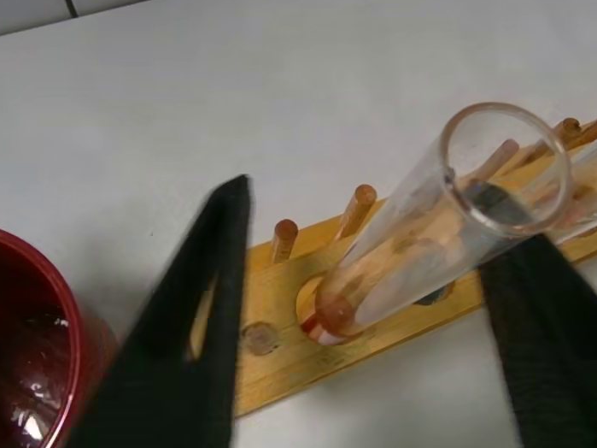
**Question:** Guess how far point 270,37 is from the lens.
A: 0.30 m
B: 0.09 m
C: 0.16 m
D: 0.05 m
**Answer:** A

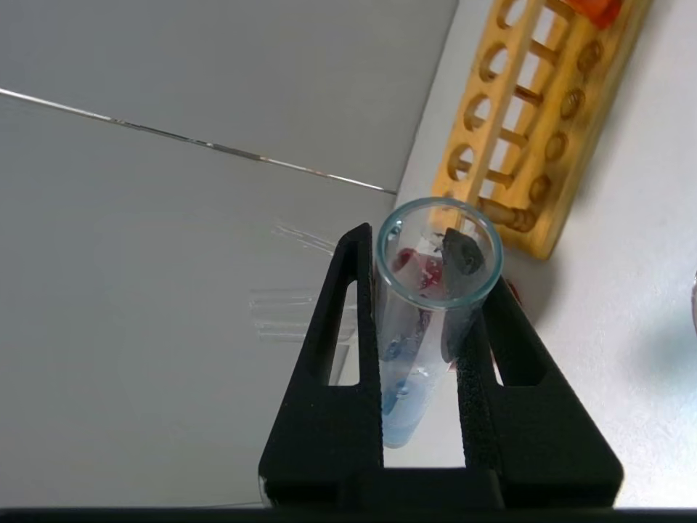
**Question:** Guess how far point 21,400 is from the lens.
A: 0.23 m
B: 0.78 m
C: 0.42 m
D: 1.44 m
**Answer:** C

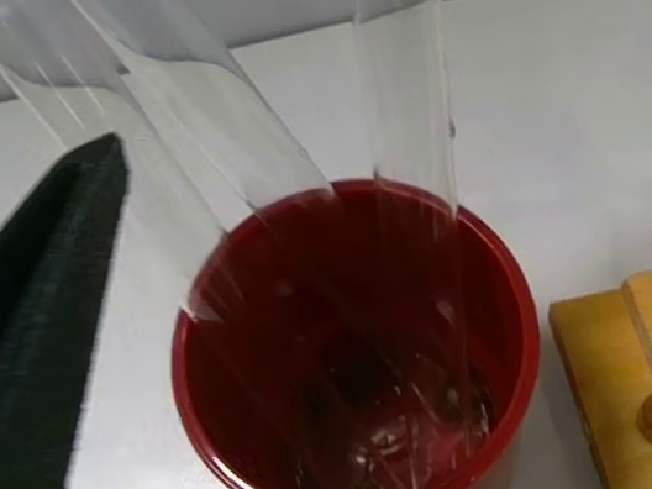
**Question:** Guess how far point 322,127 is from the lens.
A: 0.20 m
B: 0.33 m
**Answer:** B

